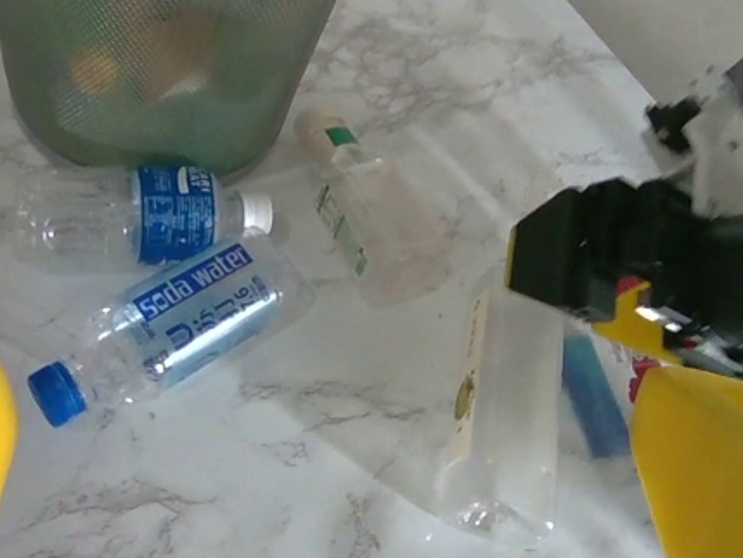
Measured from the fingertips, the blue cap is 30 cm away.
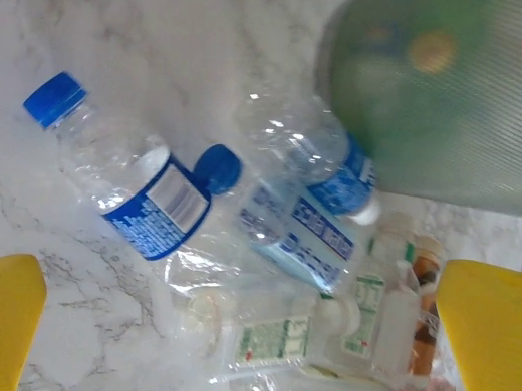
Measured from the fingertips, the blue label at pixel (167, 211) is 13 cm away.
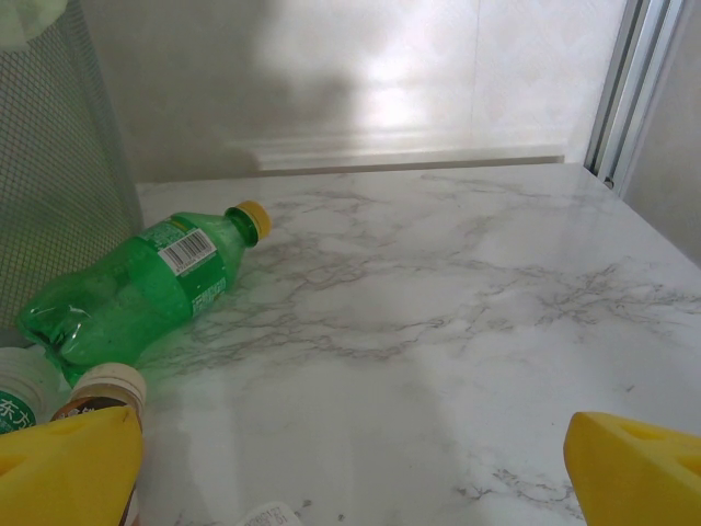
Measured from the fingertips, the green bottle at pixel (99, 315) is 18 cm away.
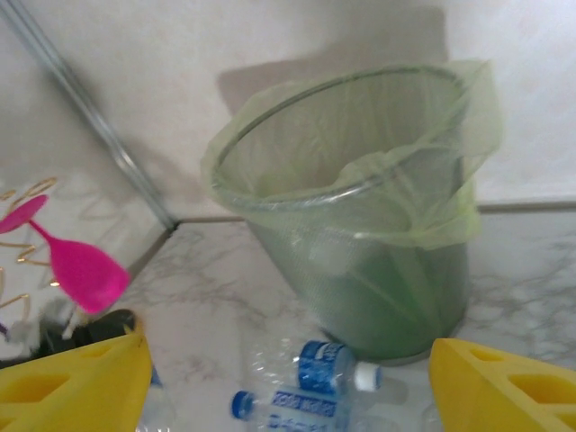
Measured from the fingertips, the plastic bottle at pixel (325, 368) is 34 cm away.
